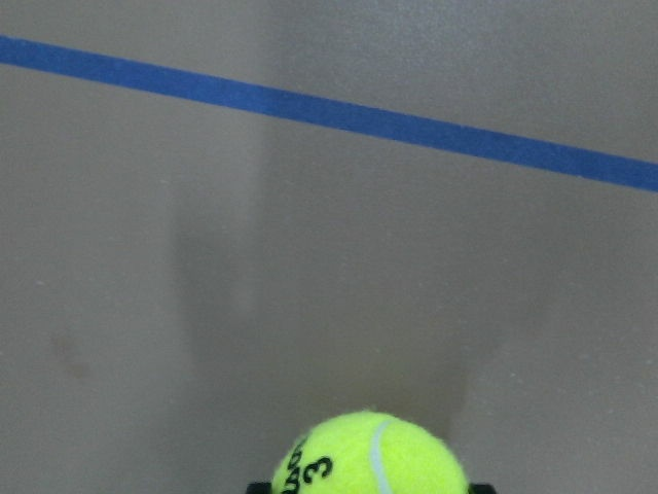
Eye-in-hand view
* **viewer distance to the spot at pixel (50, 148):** 7.2in
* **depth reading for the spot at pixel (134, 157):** 7.2in
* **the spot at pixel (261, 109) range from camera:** 7.0in
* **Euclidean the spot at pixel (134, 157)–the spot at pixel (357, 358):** 4.6in
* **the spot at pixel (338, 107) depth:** 7.0in
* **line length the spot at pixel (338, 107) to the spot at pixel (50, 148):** 4.4in
